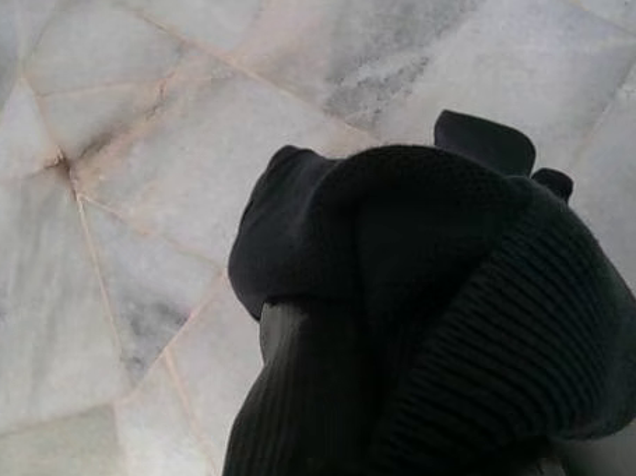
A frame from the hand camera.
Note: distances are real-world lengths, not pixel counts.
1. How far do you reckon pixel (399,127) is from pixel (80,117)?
40.5 cm
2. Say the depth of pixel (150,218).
70.5 cm
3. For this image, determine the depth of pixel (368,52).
67.1 cm
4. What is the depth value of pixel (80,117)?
73.4 cm
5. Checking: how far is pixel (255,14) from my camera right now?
70.0 cm
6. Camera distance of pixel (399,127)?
65.6 cm
